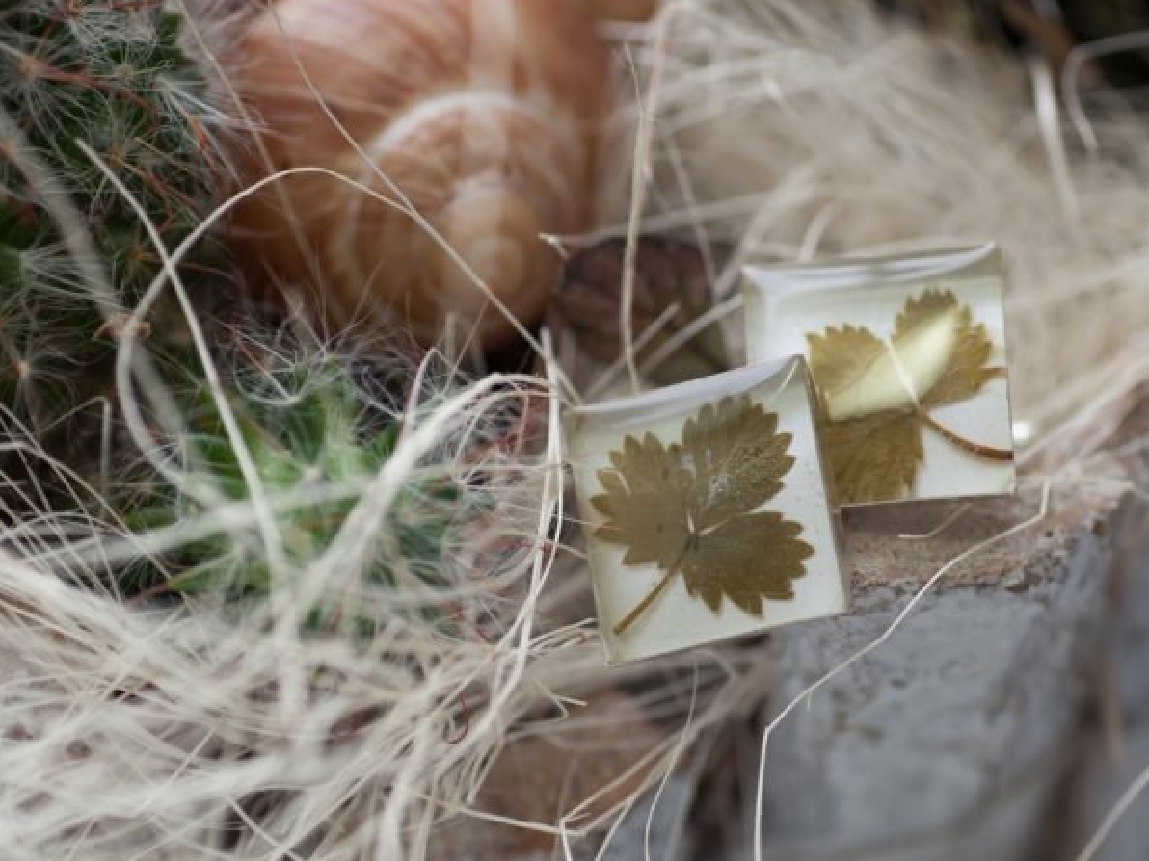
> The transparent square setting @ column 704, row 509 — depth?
11.9 centimeters.
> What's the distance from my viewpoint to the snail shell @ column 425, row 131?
13.3 centimeters.
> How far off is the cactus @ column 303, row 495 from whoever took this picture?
11.8 centimeters.
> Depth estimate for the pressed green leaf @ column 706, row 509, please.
11.9 centimeters.
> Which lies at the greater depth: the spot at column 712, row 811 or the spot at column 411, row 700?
The spot at column 712, row 811.
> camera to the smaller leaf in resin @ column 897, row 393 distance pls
12.4 centimeters.
